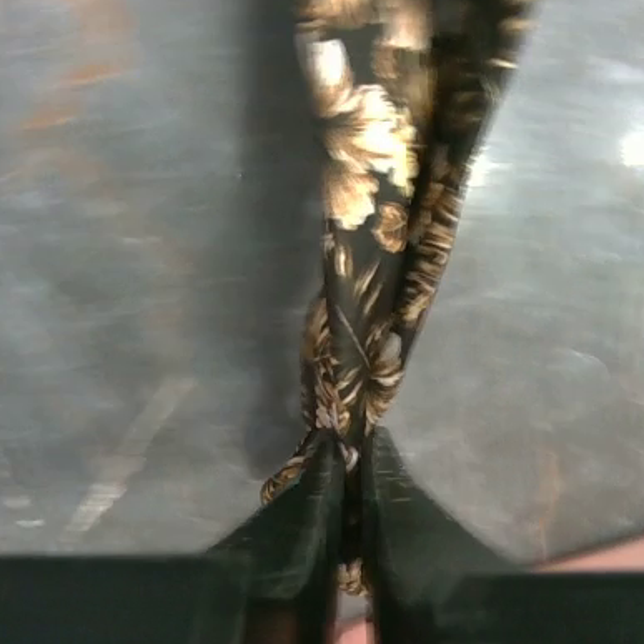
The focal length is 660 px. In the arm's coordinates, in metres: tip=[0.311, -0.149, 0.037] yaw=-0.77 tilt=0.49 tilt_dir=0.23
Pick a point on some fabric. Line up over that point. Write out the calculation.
Fabric: pixel (410, 42)
Going straight down, the gripper lands at: (327, 384)
Gap right in the picture ≈ 0.010 m
Gap up in the picture ≈ 0.083 m
Picture right, in the arm's axes = (cos(yaw), sin(yaw)) = (cos(-0.77), sin(-0.77)) = (0.718, -0.696)
Picture up, in the arm's axes = (-sin(yaw), cos(yaw)) = (0.696, 0.718)
Move = gap right · picture right + gap up · picture up = 0.010 · (0.718, -0.696) + 0.083 · (0.696, 0.718) = (0.065, 0.053) m
New position = tip + move = (0.311, -0.149) + (0.065, 0.053) = (0.376, -0.096) m
Distance to move = √(0.065² + 0.053²) = 0.084 m
Lined up to begin with (within 0.02 m)? 0.084 ≥ 0.02, so no
